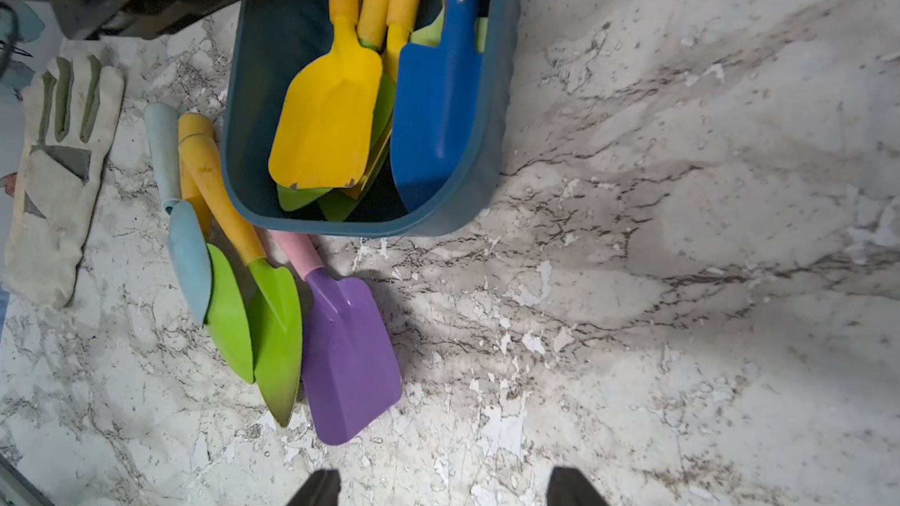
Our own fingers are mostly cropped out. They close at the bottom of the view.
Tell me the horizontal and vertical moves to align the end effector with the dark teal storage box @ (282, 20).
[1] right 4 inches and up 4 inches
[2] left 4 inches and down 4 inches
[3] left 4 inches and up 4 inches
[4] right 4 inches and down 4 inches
3
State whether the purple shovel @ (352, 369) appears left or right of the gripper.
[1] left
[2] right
1
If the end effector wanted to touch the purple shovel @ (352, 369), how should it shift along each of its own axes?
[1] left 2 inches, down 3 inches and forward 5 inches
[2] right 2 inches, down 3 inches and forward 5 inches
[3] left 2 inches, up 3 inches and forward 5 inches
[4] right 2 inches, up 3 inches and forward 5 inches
1
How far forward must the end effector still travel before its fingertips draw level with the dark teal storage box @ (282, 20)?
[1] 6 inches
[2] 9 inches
2
